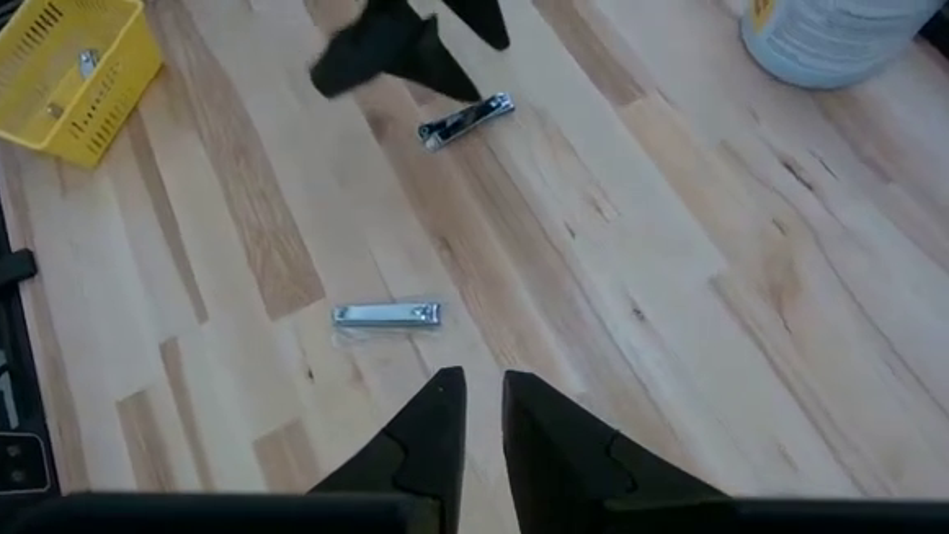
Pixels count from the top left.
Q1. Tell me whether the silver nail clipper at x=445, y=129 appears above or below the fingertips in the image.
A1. above

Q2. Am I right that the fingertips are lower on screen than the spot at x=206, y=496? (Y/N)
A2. N

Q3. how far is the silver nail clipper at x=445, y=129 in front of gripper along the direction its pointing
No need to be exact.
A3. 0.34 metres

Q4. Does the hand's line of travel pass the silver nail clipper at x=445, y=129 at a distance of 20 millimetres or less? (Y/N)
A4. N

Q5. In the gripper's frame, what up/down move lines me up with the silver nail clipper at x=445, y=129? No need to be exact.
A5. up 0.03 metres

